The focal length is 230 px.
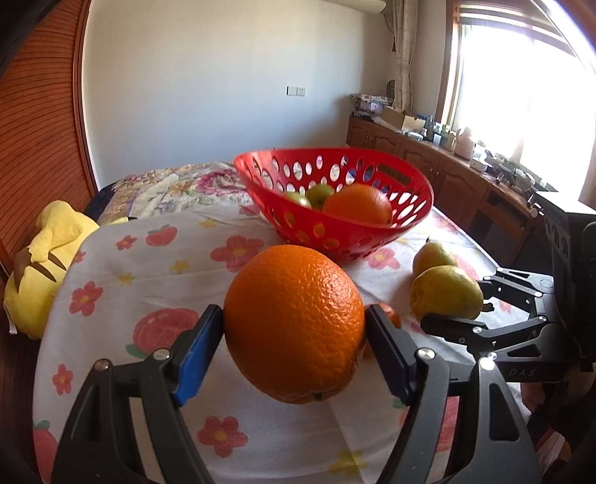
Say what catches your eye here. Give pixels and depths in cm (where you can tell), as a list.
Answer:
- wooden sideboard (447, 175): 117.1 cm
- red perforated basket (336, 231): 18.6 cm
- yellow plush toy (45, 261)

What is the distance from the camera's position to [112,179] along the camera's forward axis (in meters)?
1.578

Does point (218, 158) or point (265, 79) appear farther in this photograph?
point (218, 158)

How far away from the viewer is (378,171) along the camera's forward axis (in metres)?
0.337

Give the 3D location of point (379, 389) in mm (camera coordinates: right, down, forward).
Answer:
(69, 118, 154)

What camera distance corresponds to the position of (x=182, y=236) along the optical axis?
11.36 inches

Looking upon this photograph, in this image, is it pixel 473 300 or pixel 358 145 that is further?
pixel 358 145

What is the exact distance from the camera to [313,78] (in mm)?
1659

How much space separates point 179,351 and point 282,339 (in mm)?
41

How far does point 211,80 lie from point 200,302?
1.961m

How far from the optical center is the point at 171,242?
0.902 ft

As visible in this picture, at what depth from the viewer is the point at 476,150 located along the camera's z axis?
1114 mm

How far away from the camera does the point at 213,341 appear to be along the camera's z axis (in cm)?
9.7

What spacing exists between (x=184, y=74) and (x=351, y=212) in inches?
77.57

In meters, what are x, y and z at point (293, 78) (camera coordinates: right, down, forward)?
(-0.026, -1.487, 1.615)

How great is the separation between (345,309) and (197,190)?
41.33 inches

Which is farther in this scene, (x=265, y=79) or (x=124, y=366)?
(x=265, y=79)

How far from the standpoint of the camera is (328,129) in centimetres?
204.9
